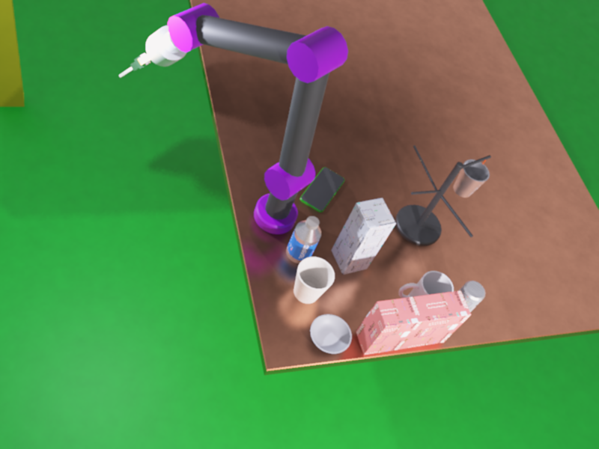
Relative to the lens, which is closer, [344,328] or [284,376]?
[344,328]

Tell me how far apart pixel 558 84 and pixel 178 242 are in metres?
2.43

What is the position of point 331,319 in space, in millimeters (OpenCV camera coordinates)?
(73, 218, 1529)

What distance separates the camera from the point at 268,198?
1611 millimetres

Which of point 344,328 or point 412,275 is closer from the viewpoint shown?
point 344,328

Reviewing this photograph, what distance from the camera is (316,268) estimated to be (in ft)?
5.08

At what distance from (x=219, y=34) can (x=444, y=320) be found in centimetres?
78.2

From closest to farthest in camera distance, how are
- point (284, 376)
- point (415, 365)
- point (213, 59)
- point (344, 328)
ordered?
point (344, 328), point (213, 59), point (284, 376), point (415, 365)

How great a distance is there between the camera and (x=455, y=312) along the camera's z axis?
146.2cm

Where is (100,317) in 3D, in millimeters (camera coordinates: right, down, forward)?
(-693, 325, 2316)

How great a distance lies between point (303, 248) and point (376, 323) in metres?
0.25

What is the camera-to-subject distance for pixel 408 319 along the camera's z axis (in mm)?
1421

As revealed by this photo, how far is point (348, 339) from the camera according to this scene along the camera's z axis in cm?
150.7

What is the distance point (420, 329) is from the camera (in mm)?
1467

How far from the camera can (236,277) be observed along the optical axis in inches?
100.06

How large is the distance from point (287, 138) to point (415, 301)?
1.485 ft

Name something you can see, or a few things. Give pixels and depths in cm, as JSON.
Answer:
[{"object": "cup", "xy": [470, 179], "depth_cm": 158.8}, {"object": "phone", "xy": [322, 189], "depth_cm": 175.3}]

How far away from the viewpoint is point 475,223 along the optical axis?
6.007 ft
